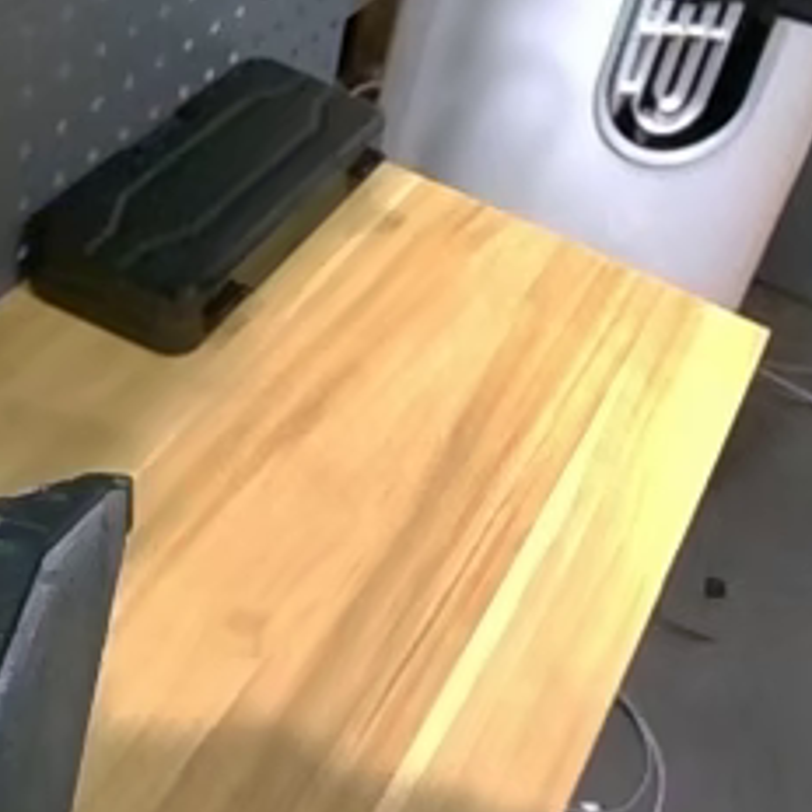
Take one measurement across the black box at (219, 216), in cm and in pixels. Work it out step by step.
Physical span ≈ 8.2 cm
Endpoints: (140, 137), (272, 268)
Span in the image = √((272 − 140)² + (268 − 137)²) = 186 px
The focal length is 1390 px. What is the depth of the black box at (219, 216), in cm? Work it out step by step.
Depth = focal length × physical span / span in the image = 1390 × 8.2 / 186 = 61.3 cm
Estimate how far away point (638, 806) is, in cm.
119.8
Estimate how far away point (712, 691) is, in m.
1.312
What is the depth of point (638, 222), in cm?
102.8
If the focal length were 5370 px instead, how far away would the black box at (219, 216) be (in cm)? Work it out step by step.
Depth = focal length × physical span / span in the image = 5370 × 8.2 / 186 = 236.7 cm
